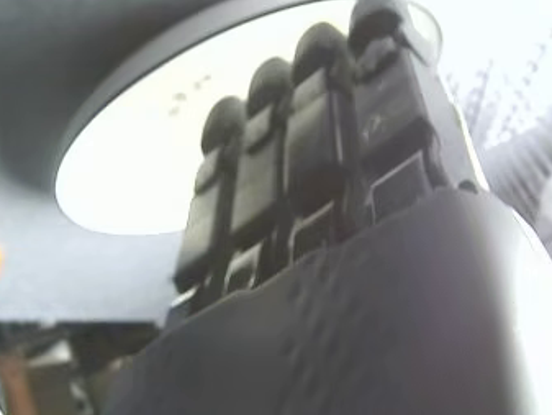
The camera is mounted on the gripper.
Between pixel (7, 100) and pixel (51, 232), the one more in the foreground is pixel (7, 100).
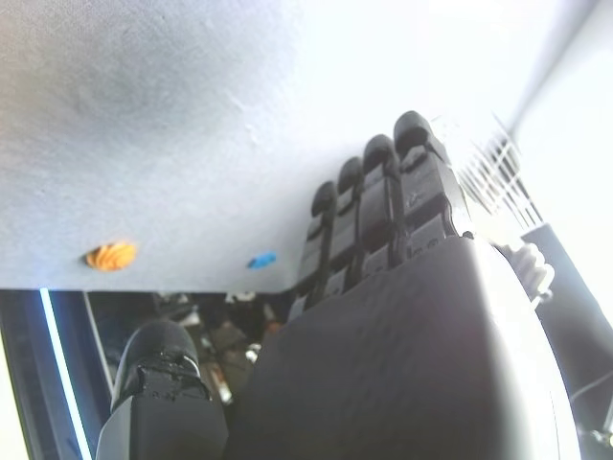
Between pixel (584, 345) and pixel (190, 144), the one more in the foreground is pixel (190, 144).
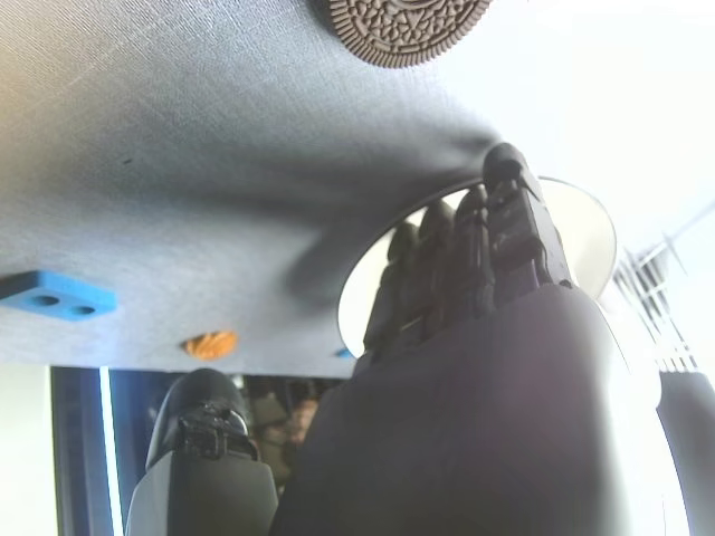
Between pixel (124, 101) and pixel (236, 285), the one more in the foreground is pixel (124, 101).
